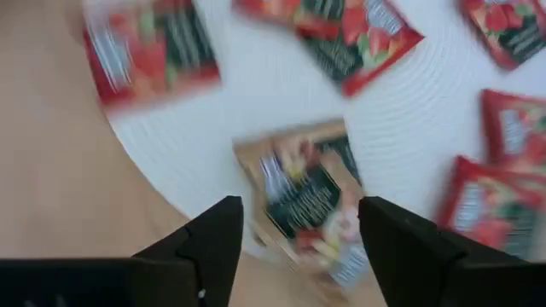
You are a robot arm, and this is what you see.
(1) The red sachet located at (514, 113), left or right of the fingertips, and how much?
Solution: Right: 0.169 metres
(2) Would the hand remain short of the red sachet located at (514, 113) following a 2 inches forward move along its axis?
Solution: Yes
